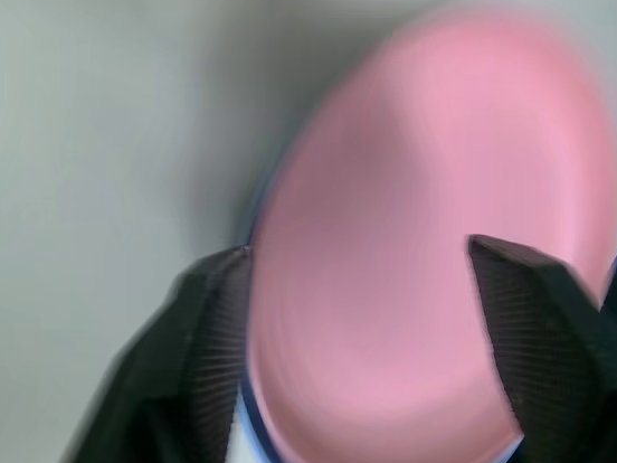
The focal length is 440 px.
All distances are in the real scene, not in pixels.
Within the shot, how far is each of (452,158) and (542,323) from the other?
121 mm

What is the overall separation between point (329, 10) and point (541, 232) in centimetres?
14.4

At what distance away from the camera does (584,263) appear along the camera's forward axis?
0.23 metres

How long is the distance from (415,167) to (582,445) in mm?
121

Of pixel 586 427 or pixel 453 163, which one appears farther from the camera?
pixel 453 163

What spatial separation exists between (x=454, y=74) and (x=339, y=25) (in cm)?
5.0

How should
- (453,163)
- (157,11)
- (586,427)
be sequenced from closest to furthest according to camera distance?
(586,427)
(157,11)
(453,163)

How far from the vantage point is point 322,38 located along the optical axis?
0.17 m

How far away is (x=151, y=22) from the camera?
139mm

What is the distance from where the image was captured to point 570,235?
0.740ft

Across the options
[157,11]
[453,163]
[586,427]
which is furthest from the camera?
[453,163]

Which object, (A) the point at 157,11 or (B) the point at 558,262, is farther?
(A) the point at 157,11

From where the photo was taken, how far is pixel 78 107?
5.14 inches

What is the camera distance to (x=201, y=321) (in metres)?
0.07

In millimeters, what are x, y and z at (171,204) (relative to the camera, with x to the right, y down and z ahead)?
(-45, -9, 146)

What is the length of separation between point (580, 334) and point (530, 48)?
0.575 ft

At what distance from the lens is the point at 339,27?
167 mm

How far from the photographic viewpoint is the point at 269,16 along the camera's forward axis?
158mm

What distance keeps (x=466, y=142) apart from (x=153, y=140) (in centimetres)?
12.3

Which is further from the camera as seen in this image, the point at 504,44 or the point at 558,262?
the point at 504,44

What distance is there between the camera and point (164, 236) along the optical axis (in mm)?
146

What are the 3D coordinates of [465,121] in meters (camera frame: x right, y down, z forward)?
(0.065, -0.045, 0.180)

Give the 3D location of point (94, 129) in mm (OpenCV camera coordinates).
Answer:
(-64, -31, 133)
